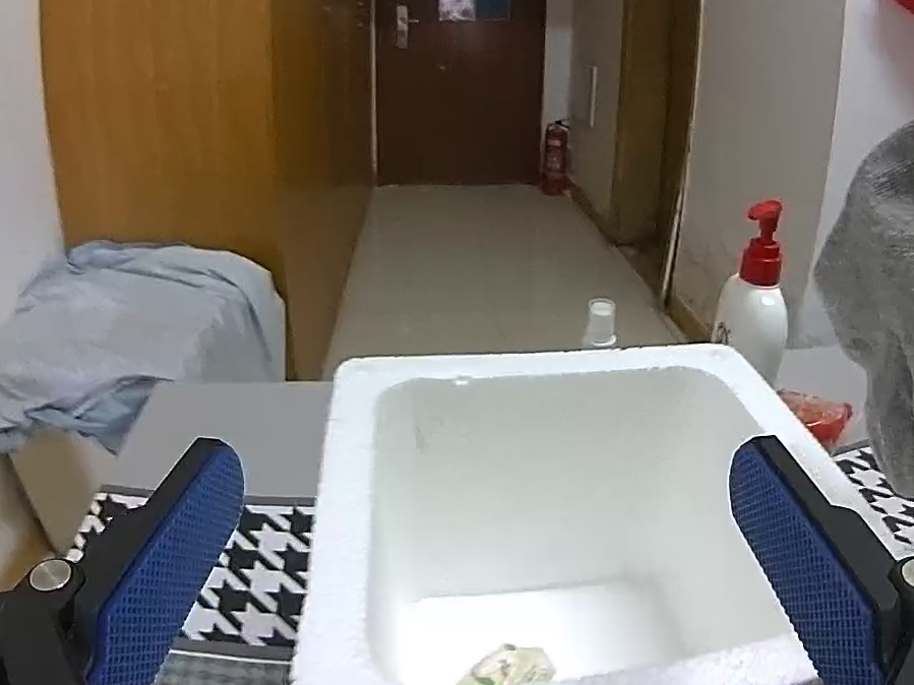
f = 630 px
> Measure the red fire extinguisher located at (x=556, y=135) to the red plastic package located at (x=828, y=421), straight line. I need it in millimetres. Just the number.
3447
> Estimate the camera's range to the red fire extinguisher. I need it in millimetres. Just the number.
3755
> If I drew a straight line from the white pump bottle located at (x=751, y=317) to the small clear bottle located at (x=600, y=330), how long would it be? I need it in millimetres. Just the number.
99
